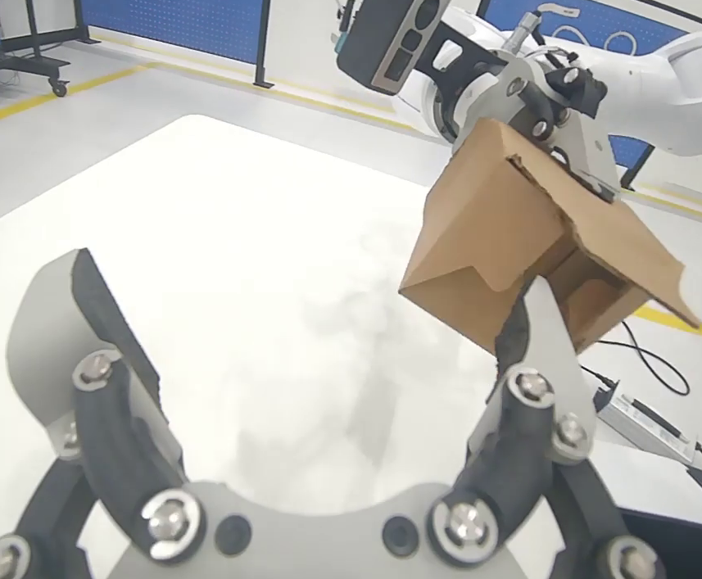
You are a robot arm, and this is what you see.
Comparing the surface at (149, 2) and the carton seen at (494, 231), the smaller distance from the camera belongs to the carton seen at (494, 231).
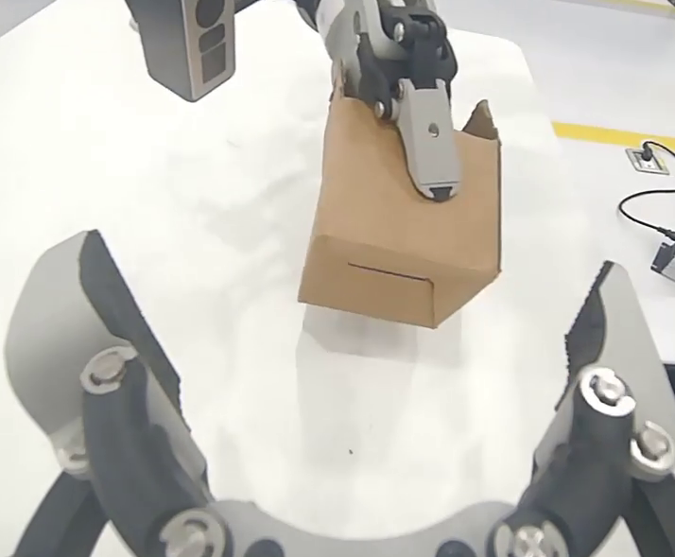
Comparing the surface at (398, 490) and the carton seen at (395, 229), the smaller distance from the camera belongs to the carton seen at (395, 229).
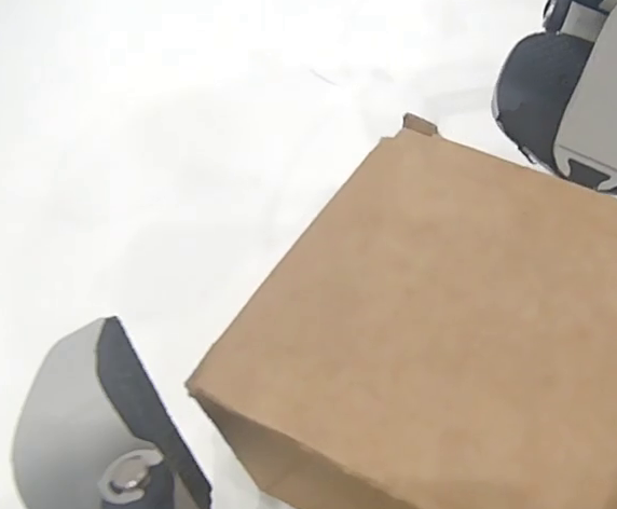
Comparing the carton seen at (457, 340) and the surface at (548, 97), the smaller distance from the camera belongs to the carton seen at (457, 340).
